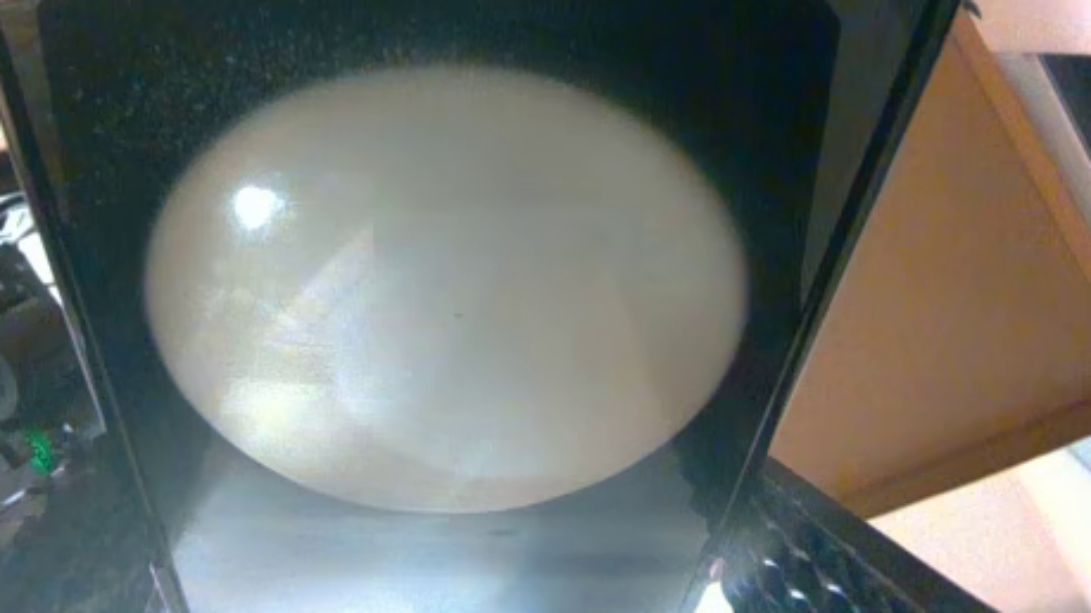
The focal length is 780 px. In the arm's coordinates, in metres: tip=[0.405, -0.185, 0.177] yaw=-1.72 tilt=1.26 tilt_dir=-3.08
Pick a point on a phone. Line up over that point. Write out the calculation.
Phone: at (457, 60)
Spot straight below the gripper: (442, 493)
Gap right in the picture ~ 0.028 m
Gap up in the picture ~ 0.029 m
Picture right, in the arm's axes = (cos(yaw), sin(yaw)) = (cos(-1.72), sin(-1.72)) = (-0.149, -0.989)
Picture up, in the arm's axes = (-sin(yaw), cos(yaw)) = (0.989, -0.149)
Move = gap right * picture right + gap up * picture up = 0.028 * (-0.149, -0.989) + 0.029 * (0.989, -0.149) = (0.025, -0.032) m
Target = tip + move = (0.405, -0.185) + (0.025, -0.032) = (0.430, -0.217) m
Length of the move = sqrt(0.025**2 + (-0.032)**2) = 0.041 m
Lined up to begin with (within 0.02 m)? 0.041 >= 0.02, so no
